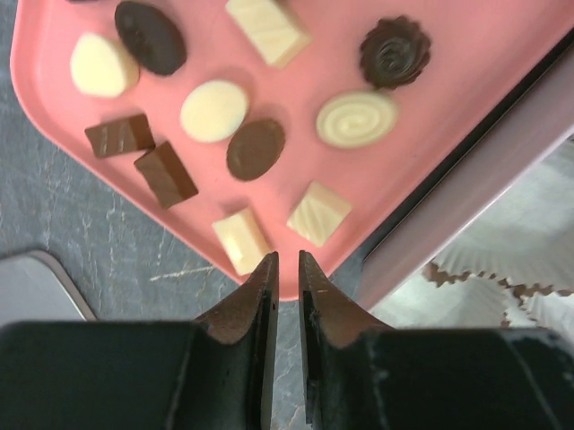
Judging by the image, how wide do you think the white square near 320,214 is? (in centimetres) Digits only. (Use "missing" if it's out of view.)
2.2

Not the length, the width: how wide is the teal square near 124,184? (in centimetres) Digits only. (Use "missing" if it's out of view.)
missing

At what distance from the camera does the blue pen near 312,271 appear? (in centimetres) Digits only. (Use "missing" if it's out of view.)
missing

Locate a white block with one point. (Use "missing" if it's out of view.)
240,240

